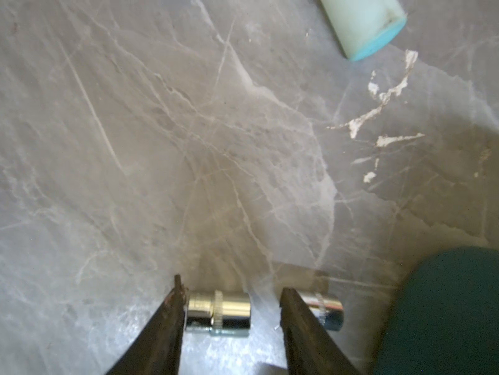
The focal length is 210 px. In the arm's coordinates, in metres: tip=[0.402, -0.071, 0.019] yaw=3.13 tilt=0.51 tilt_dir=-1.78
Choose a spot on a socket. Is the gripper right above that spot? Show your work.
Socket: pixel (219, 312)
Where the gripper would land: (228, 292)
Error right in the picture ≈ -0.005 m
Error up in the picture ≈ -0.006 m
Picture right, in the arm's axes = (cos(yaw), sin(yaw)) = (cos(3.13), sin(3.13)) = (-1.000, 0.012)
Picture up, in the arm's axes = (-sin(yaw), cos(yaw)) = (-0.012, -1.000)
Move = error right * picture right + error up * picture up = -0.005 * (-1.000, 0.012) + (-0.006) * (-0.012, -1.000) = (0.005, 0.006) m
Goal = tip + move = (0.402, -0.071) + (0.005, 0.006) = (0.407, -0.065) m
Distance to move = sqrt(0.005^2 + 0.006^2) = 0.008 m
Lined up (within 0.02 m)? 0.008 < 0.02, so yes
